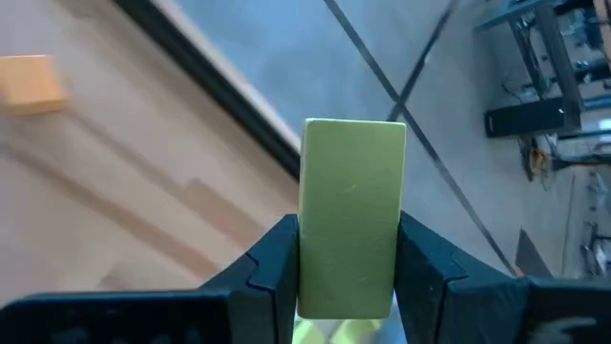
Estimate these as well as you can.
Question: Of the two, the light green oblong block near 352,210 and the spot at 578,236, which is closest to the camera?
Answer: the light green oblong block near 352,210

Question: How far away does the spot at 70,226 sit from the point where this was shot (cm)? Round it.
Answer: approx. 23cm

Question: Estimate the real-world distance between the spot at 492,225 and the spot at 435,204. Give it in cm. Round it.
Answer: approx. 93cm

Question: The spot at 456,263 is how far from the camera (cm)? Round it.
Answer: approx. 7cm

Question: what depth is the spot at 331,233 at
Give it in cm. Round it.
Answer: approx. 9cm

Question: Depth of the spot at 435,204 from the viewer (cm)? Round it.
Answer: approx. 210cm

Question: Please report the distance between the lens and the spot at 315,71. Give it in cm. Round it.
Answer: approx. 151cm

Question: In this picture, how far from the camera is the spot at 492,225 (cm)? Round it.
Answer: approx. 264cm

